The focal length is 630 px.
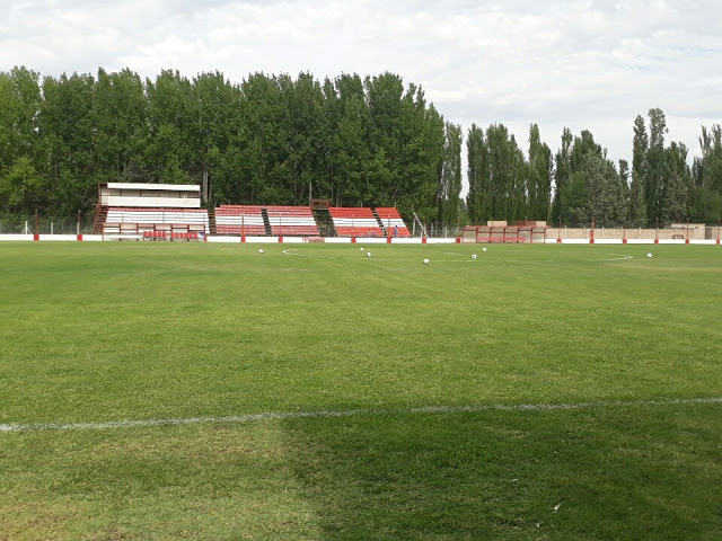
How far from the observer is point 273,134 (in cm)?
6309

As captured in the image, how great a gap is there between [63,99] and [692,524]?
67666 mm

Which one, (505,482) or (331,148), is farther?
(331,148)

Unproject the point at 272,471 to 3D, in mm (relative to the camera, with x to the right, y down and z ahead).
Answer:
(-546, 1241, 3891)

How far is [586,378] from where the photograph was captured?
244 inches

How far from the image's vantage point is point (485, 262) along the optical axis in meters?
25.0

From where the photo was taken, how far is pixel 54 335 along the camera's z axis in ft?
27.0

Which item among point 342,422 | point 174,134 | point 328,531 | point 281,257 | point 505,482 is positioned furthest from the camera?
point 174,134

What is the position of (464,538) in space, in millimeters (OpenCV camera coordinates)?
(506, 1313, 3094)

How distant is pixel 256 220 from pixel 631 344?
52.8 meters

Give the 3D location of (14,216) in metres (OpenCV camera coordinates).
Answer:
(-30.80, -4.76, 56.06)

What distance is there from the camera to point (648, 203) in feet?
254

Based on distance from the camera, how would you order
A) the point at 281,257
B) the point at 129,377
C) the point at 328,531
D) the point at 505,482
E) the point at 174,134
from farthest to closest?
the point at 174,134
the point at 281,257
the point at 129,377
the point at 505,482
the point at 328,531

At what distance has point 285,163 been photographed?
208 ft

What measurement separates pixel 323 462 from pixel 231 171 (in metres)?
60.4

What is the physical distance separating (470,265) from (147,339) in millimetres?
16368

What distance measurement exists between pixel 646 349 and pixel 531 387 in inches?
99.7

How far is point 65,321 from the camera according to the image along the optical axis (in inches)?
368

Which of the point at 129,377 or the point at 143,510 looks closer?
the point at 143,510

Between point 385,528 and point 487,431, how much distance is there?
167 centimetres

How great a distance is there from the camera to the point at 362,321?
31.5 feet

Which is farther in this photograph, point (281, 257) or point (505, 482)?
point (281, 257)

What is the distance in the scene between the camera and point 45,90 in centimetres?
6200
